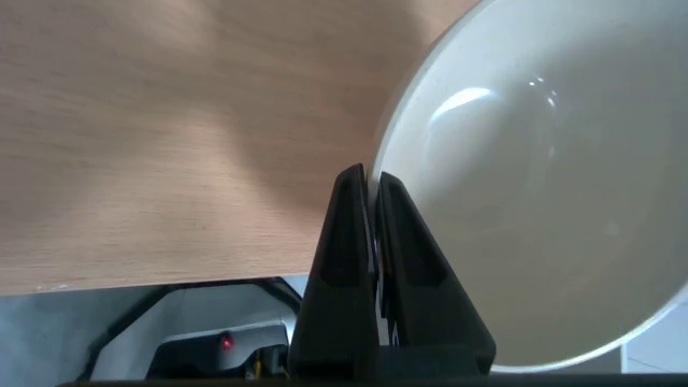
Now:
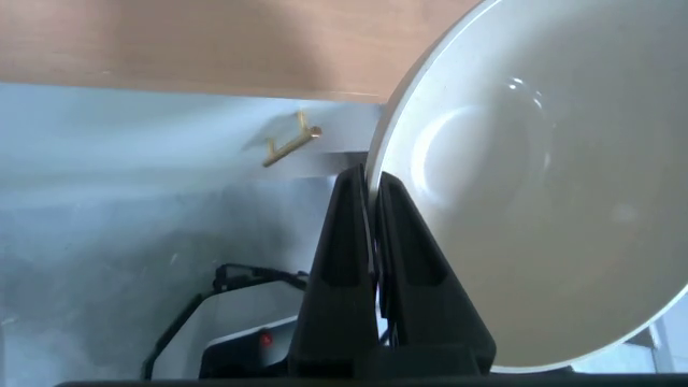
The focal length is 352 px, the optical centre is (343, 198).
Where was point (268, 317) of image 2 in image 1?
[232, 320]
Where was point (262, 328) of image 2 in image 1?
[225, 331]
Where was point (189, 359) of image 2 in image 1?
[141, 353]
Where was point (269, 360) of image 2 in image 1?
[226, 364]
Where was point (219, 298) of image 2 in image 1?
[185, 294]
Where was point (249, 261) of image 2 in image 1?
hidden
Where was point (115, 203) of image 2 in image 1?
hidden
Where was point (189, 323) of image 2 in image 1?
[148, 315]
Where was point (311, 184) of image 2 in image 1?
hidden
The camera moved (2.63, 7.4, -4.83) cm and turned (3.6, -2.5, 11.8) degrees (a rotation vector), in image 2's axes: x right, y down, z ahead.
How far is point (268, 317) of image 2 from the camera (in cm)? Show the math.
In image 1: (232, 320)
Lens distortion: small
Corrected for the turn = (232, 320) rotated by (-3.6, 2.5, -11.8) degrees = (276, 363)
Parallax in y = 363 − 317 = 46 px
Pixels from centre = 363 − 198 = 165 px
Depth = (focal length × move down − pixels from centre × move ahead) ÷ parallax = (352 × 7.4 − 165 × (-4.83)) ÷ 46 = (2604.8 − (-796.95)) ÷ 46 = 3401.75 ÷ 46 = 74.0 cm
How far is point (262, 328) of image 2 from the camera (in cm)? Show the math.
In image 1: (225, 331)
Lens distortion: small
Corrected for the turn = (225, 331) rotated by (-3.6, 2.5, -11.8) degrees = (271, 375)
Parallax in y = 375 − 328 = 47 px
Pixels from centre = 375 − 198 = 177 px
Depth = (focal length × move down − pixels from centre × move ahead) ÷ parallax = (352 × 7.4 − 177 × (-4.83)) ÷ 47 = (2604.8 − (-854.91)) ÷ 47 = 3459.71 ÷ 47 = 73.6 cm
